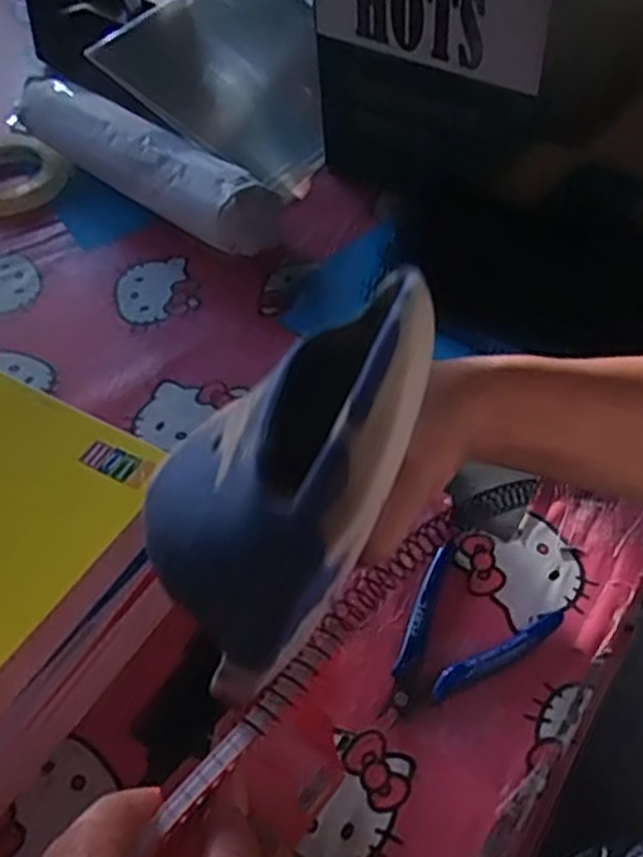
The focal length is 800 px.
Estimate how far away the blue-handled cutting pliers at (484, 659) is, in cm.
46.5
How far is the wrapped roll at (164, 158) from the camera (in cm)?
74.7
